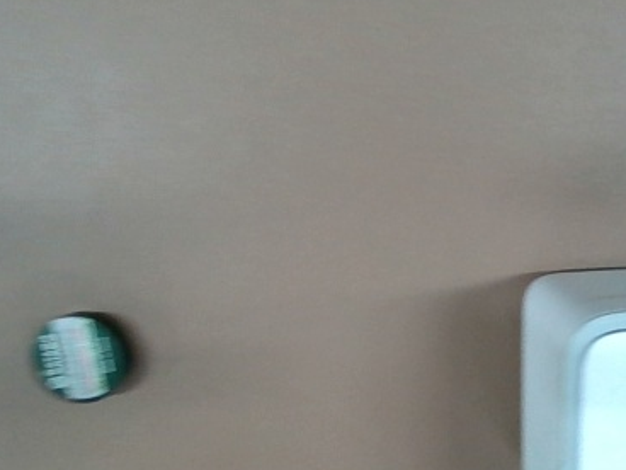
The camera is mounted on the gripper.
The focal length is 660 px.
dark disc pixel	<79, 356>
